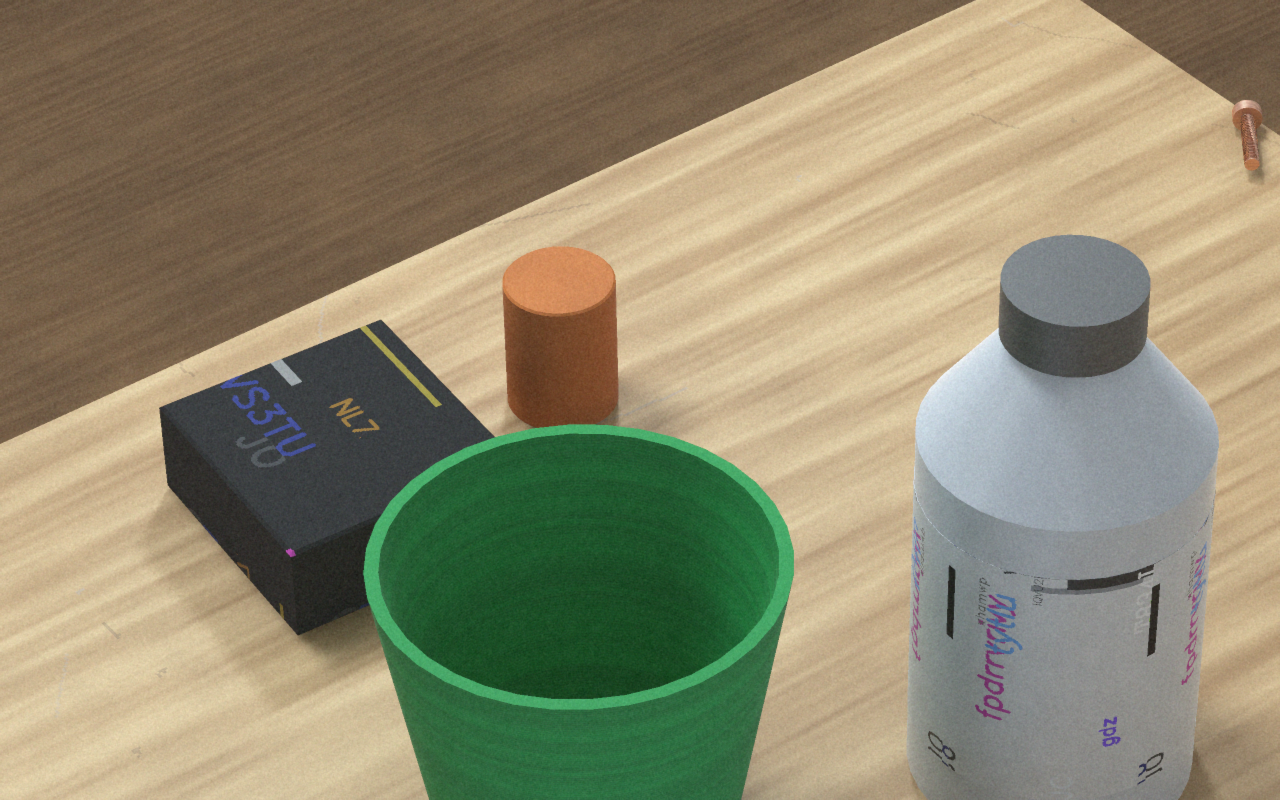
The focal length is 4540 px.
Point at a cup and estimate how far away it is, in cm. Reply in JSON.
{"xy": [581, 616], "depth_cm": 97.7}
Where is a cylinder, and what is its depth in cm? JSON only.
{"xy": [560, 337], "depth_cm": 105.9}
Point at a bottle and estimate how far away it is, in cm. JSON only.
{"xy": [1060, 545], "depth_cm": 91.2}
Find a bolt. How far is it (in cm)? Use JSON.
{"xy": [1248, 126], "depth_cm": 115.8}
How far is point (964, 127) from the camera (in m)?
1.170
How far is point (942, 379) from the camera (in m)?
0.940
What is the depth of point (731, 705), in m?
0.911
